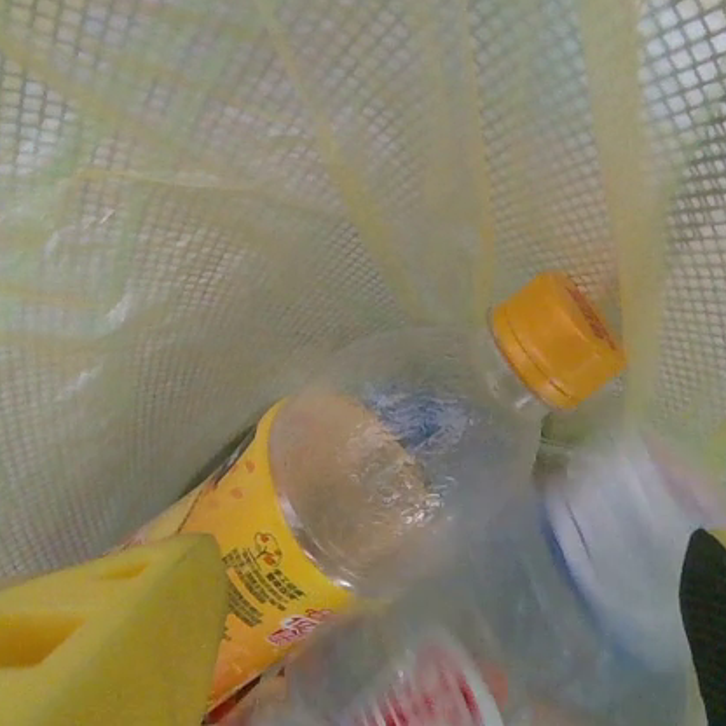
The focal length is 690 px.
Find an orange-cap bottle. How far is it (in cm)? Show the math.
Location: (414, 433)
Edge pixels: (307, 385), (437, 546)
Span in pixels = sqrt((437 - 307)^2 + (546 - 385)^2) = 207 px
Physical span: about 5.3 cm
Distance = focal length * physical span / span in pixels = 690 * 5.3 / 207 = 17.7 cm
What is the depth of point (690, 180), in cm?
11.2
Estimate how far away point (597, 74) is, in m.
0.103
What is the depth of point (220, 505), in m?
0.179
